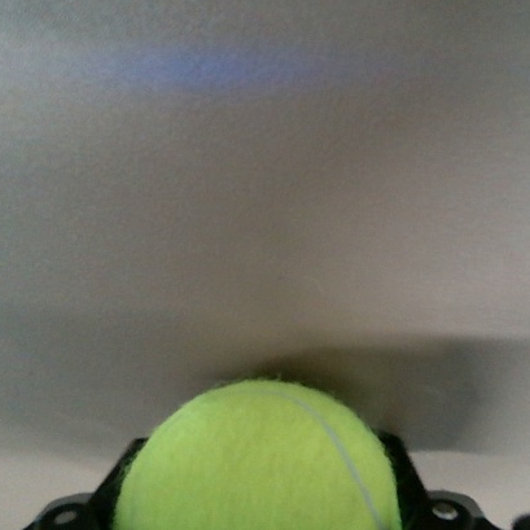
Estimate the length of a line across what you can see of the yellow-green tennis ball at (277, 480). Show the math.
True size ≈ 6.0 cm
Edges: (123, 480), (394, 480)
Size in pixels = 394 - 123 = 271 px
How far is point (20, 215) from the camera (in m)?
0.11
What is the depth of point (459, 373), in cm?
12.0
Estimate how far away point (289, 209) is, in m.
0.10
